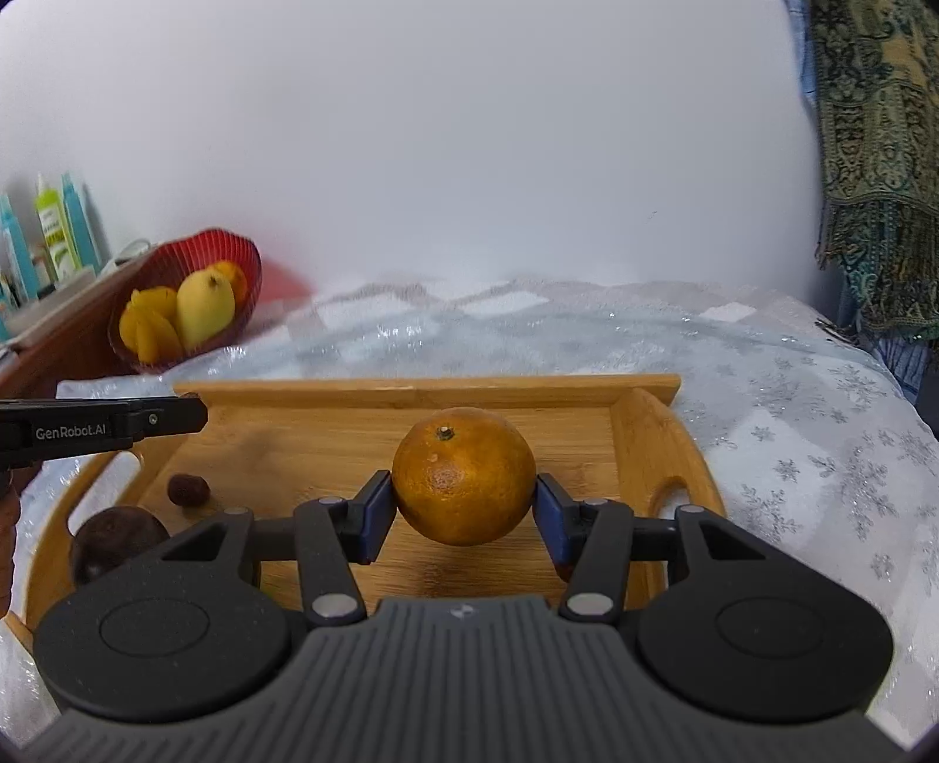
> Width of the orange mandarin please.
1.8 inches.
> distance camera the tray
10.7 inches.
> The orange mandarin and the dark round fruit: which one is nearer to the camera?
The orange mandarin.
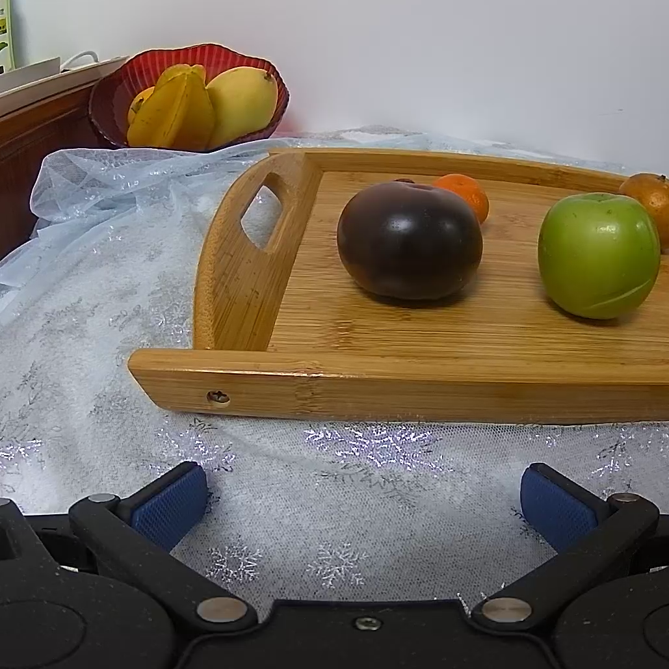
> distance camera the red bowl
16.7 inches.
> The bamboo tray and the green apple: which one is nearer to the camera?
The bamboo tray.
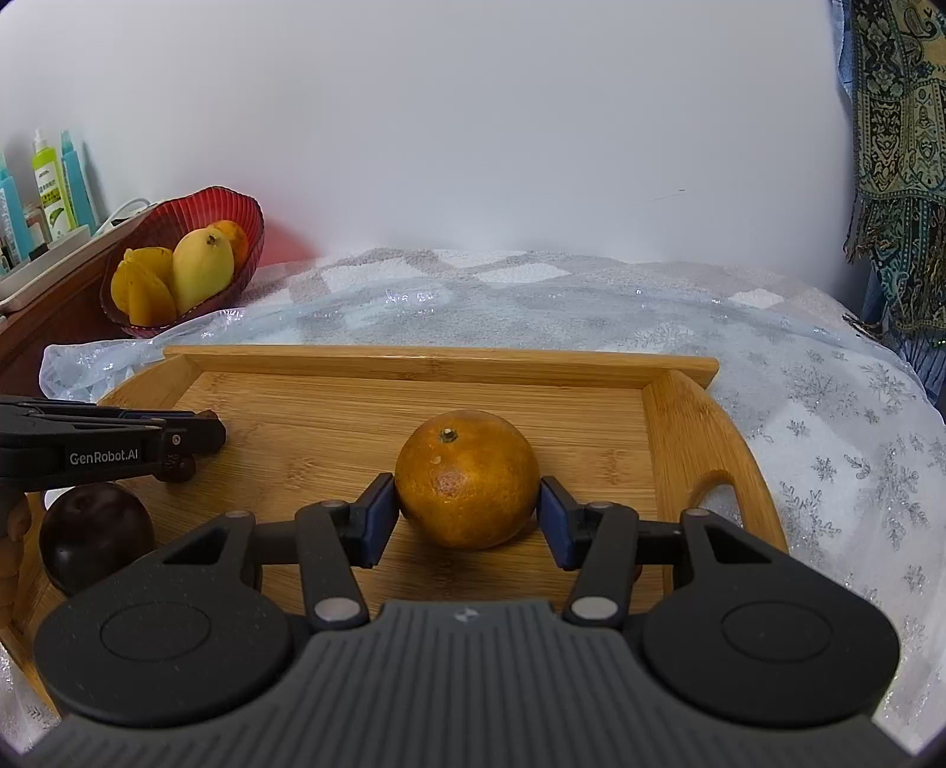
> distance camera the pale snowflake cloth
8.3 inches.
